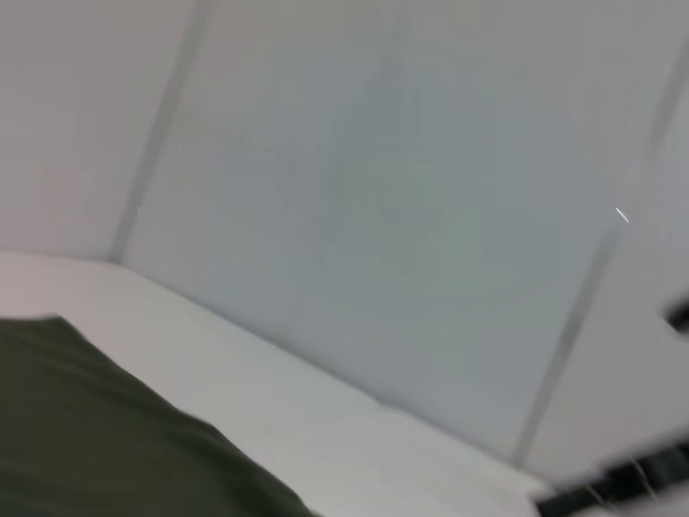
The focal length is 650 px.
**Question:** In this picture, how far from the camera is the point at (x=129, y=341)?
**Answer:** 30.0 inches

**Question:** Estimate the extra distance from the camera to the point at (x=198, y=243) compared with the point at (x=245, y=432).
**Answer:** 18.7 inches

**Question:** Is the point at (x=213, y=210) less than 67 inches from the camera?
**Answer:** Yep

